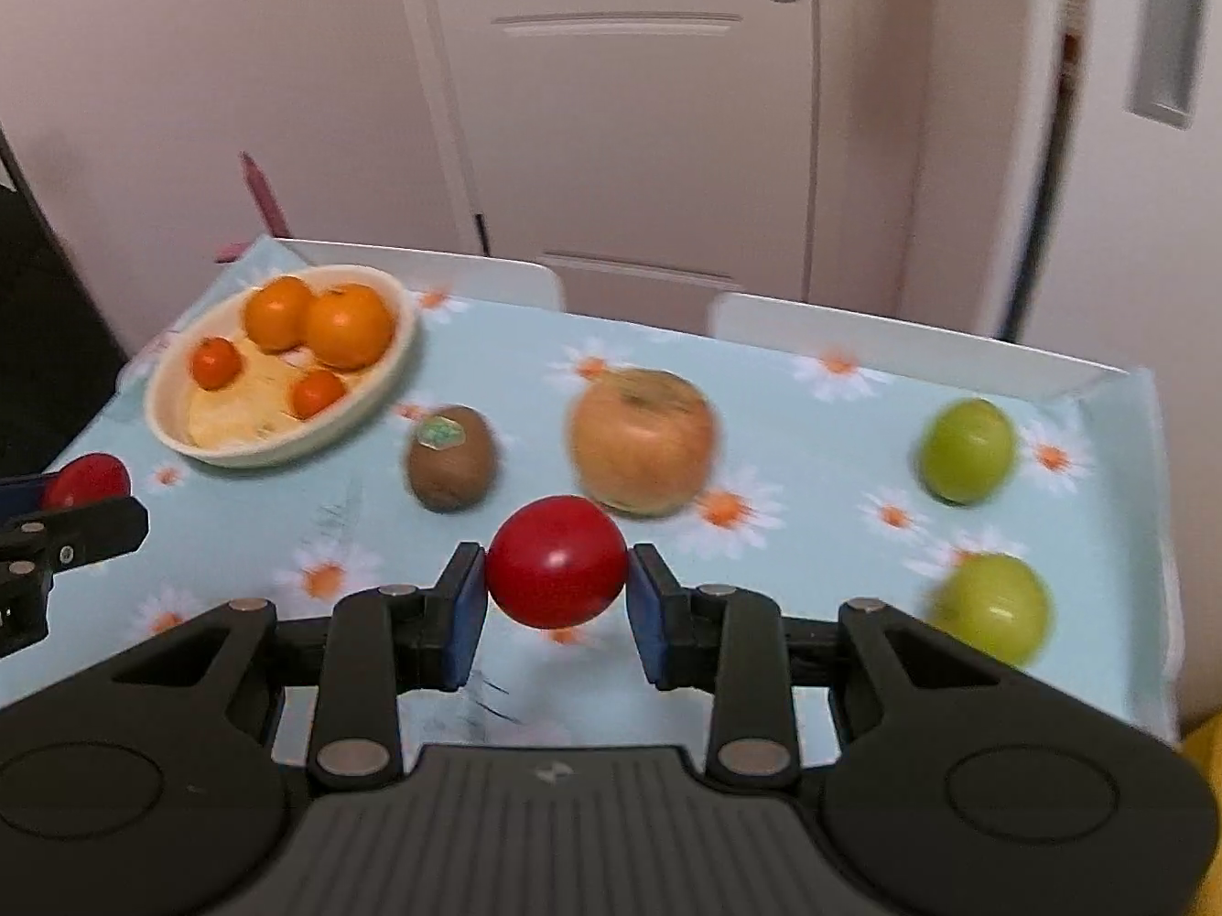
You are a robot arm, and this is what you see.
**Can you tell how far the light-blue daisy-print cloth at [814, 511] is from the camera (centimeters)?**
32.9 centimeters

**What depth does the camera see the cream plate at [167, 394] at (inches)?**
17.4 inches

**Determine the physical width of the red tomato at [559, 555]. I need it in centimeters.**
3.0 centimeters

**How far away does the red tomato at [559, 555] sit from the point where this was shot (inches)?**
5.3 inches

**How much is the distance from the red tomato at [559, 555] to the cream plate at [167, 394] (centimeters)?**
41.8 centimeters

